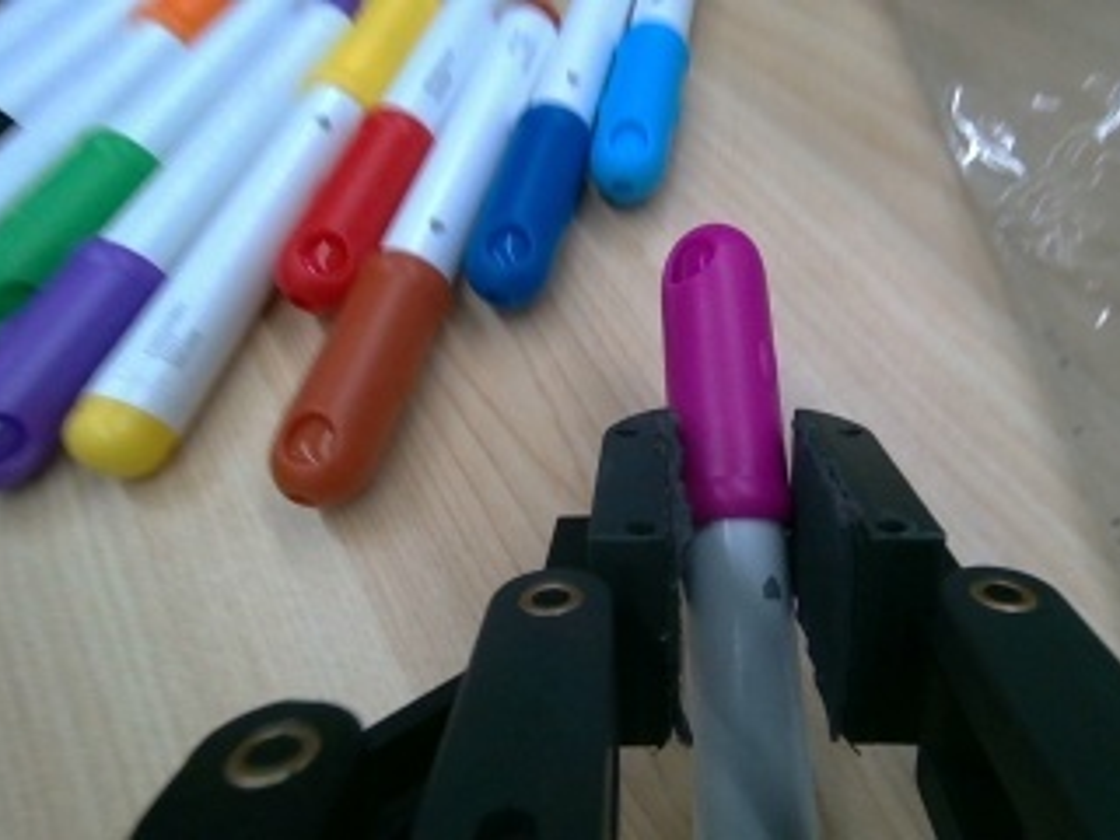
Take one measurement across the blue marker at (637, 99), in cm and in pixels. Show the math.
Actual span ≈ 1.6 cm
Edges: (605, 94), (677, 107)
Span in the image = √((677 − 605)² + (107 − 94)²) = 73 px
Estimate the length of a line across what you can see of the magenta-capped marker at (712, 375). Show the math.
Actual span ≈ 1.5 cm
Edges: (666, 380), (774, 369)
Span in the image = √((774 − 666)² + (380 − 369)²) = 109 px
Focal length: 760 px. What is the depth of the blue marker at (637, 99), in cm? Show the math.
Distance from the camera = focal length × actual span ÷ span in the image = 760 × 1.6 ÷ 73 = 16.7 cm
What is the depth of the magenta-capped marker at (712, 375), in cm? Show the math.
Distance from the camera = focal length × actual span ÷ span in the image = 760 × 1.5 ÷ 109 = 10.5 cm
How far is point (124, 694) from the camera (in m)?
0.113
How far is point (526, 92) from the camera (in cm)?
16.7
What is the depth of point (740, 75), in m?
0.190
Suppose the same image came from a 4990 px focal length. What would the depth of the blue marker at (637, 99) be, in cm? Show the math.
Distance from the camera = focal length × actual span ÷ span in the image = 4990 × 1.6 ÷ 73 = 109.4 cm
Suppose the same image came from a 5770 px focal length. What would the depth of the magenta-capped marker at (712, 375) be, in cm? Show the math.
Distance from the camera = focal length × actual span ÷ span in the image = 5770 × 1.5 ÷ 109 = 79.4 cm
